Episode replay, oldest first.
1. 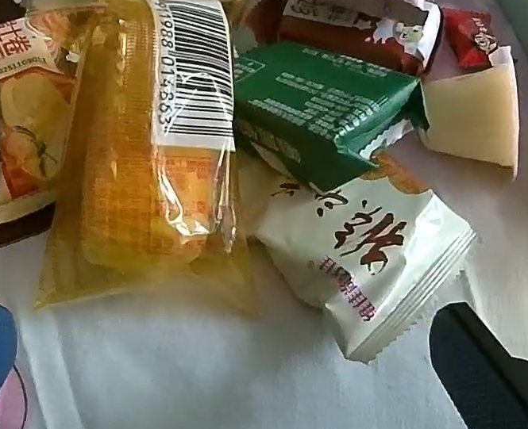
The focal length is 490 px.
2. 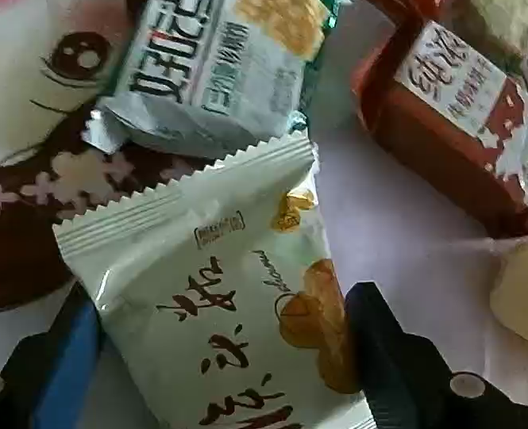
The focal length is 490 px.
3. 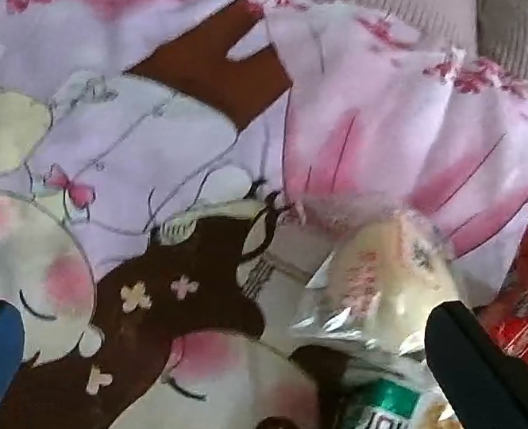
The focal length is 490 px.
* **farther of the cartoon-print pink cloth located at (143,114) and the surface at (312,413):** The cartoon-print pink cloth located at (143,114).
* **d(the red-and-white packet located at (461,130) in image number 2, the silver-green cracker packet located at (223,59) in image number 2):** 72 mm.
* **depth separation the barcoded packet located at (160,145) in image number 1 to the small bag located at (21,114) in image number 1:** 32 mm.
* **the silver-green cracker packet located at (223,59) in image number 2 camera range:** 122 mm.
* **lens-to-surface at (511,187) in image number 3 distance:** 265 mm.
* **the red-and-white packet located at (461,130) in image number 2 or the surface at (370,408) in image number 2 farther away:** The red-and-white packet located at (461,130) in image number 2.
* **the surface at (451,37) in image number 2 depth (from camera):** 142 mm.
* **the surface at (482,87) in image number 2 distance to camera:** 138 mm.
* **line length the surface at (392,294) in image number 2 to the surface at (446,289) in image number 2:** 19 mm.
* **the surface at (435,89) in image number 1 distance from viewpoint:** 167 mm.
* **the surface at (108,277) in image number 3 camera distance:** 201 mm.
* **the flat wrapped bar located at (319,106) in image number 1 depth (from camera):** 135 mm.
